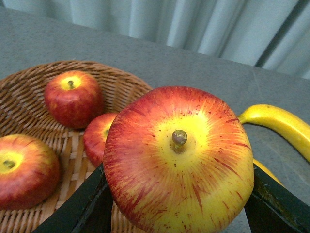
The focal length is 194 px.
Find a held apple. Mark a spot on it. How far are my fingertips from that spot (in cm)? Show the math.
Where the fingertips would meet: pixel (171, 160), depth ~ 10.2 cm
Held apple: pixel (179, 159), depth ~ 7.3 cm
Forward = object depth - fingertip depth = 7.3 - 10.2 = -2.9 cm
Right of the fingertips ~ 0.0 cm
Down from the fingertips ~ -0.6 cm
Straight-line distance = sqrt(forward**2 + right**2 + down**2) = sqrt((-2.9)**2 + 0.0**2 + (-0.6)**2) = 3.0 cm
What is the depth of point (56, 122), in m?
0.27
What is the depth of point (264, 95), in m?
0.43
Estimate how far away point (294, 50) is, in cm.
48.4
